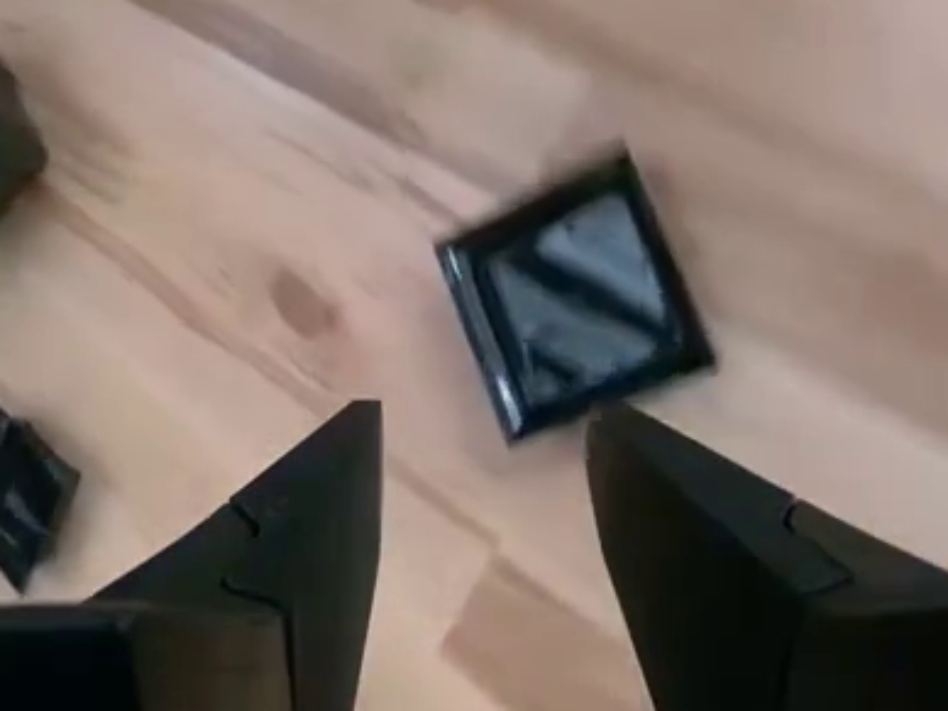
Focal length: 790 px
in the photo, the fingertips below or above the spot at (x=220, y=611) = above
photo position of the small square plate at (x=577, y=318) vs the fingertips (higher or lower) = higher
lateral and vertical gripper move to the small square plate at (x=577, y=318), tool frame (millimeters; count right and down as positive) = (32, 28)
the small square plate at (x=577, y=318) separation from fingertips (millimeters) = 114
